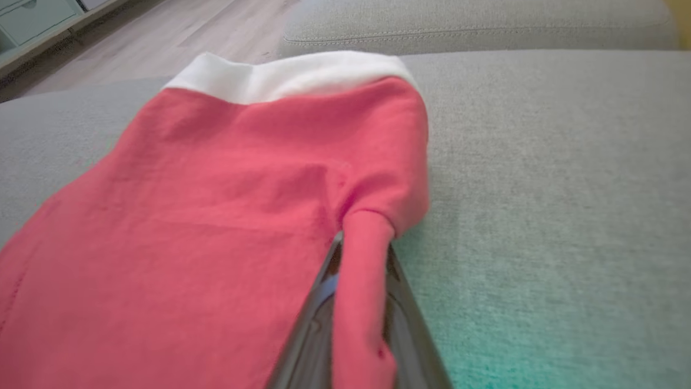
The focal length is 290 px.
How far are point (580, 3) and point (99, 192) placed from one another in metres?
0.50

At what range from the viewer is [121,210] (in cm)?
11.1

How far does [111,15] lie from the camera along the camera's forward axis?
2.04 metres

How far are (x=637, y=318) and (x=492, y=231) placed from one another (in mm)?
53

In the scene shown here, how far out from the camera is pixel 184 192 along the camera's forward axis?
116mm

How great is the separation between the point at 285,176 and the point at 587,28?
422 mm

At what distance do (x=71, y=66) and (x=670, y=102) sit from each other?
2395mm

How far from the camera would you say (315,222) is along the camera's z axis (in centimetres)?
10.2

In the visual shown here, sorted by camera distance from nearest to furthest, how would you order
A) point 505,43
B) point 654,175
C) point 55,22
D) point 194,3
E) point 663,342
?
1. point 663,342
2. point 654,175
3. point 505,43
4. point 55,22
5. point 194,3

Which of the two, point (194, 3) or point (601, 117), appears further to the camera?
point (194, 3)

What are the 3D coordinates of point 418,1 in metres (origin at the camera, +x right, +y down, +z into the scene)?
(0.097, -0.257, 0.396)

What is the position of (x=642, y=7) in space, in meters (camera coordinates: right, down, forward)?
(0.364, -0.231, 0.335)

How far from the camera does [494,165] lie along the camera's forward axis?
0.456 feet

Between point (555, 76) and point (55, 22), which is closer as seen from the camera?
point (555, 76)

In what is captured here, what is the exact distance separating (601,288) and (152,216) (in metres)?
0.16

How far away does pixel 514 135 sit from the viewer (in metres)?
0.15

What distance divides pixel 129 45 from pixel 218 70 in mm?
2107

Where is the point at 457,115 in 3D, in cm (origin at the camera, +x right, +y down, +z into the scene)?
(6.6, -4.6, 17.2)

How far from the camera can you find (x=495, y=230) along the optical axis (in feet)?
0.38

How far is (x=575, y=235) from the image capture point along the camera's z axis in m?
0.11

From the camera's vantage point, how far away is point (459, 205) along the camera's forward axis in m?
0.13

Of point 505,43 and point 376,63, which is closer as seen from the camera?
point 376,63

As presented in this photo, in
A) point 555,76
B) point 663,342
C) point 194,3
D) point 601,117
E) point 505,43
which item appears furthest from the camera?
point 194,3
